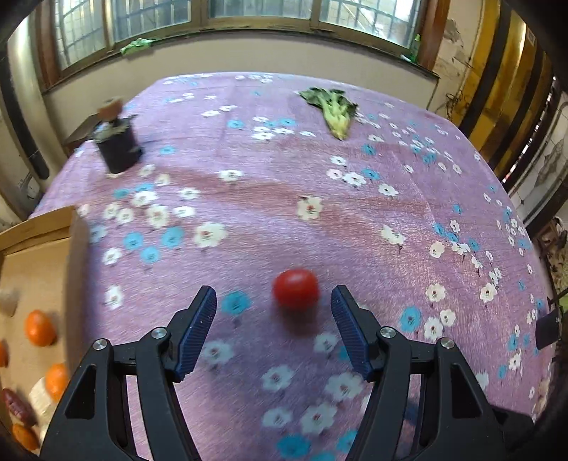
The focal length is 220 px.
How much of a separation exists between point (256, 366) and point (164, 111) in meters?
0.41

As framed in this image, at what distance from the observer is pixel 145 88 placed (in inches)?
37.05

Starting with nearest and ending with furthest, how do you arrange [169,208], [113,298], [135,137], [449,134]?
[113,298]
[169,208]
[135,137]
[449,134]

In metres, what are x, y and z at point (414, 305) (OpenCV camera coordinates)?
(0.121, 0.063, 0.153)

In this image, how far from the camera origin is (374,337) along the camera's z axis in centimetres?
7.1

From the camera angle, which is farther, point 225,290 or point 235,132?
point 235,132

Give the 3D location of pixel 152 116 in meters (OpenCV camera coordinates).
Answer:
(-0.216, -0.207, 0.307)

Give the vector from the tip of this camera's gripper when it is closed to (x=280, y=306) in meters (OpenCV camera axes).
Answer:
(0.005, 0.019, 0.022)

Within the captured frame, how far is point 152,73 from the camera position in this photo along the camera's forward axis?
87.2 centimetres

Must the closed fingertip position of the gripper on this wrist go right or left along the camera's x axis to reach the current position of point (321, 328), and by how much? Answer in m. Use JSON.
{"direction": "right", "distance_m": 0.035}

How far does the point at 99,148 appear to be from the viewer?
0.19m

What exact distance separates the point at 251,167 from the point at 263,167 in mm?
14

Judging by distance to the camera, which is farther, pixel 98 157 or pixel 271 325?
pixel 98 157

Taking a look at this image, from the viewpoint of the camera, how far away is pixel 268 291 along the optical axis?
15.8cm

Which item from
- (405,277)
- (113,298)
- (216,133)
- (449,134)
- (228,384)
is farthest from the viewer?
(449,134)

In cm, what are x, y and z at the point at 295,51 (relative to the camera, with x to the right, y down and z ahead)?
(11.1, -91.8, 82.8)

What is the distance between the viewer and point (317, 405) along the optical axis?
0.11 m

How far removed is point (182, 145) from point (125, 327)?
0.747 feet

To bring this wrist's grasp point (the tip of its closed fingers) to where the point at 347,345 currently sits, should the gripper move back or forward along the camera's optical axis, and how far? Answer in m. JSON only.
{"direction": "back", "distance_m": 0.047}

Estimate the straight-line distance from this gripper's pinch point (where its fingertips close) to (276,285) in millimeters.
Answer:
13

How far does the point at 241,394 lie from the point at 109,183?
26.6 cm

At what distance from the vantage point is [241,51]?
830 mm

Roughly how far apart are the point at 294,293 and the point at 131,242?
0.15m

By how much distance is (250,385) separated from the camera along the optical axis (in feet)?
0.39

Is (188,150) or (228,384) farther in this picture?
(188,150)

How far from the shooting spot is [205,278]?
16.0 cm

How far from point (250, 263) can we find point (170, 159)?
171 millimetres
